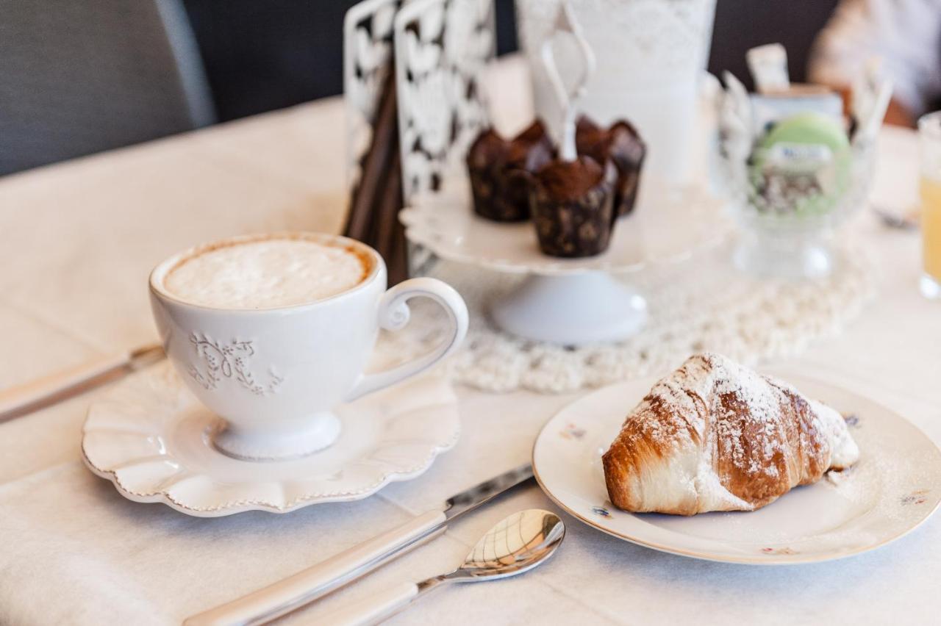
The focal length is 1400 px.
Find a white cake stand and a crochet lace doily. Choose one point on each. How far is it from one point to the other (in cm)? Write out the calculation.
White cake stand: at (570, 281), depth ~ 82.0 cm
Crochet lace doily: at (668, 327), depth ~ 82.3 cm
Difference in the image plane ~ 6.4 cm
Depth difference = 82.3 - 82.0 = 0.3 cm
Distance = sqrt(difference in the image plane**2 + depth difference**2) = sqrt(6.4**2 + 0.3**2) = 6.4 cm
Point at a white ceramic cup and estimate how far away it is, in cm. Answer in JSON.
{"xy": [291, 354], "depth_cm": 63.7}
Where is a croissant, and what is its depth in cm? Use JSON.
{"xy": [721, 441], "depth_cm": 60.3}
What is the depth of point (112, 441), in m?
0.672
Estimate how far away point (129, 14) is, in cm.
108.9
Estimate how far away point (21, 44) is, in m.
0.995
